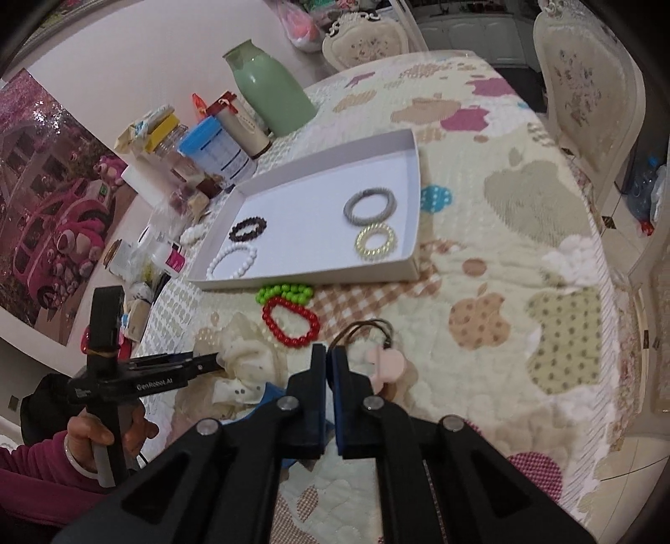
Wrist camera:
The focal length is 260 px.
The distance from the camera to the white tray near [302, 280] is 0.25m.
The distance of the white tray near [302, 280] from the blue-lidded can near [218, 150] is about 0.40m.
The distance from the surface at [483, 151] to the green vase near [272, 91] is 0.49m.
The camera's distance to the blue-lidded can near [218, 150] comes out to 0.45m.
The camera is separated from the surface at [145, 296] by 0.48m.
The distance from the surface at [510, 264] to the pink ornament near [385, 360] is 0.13m.
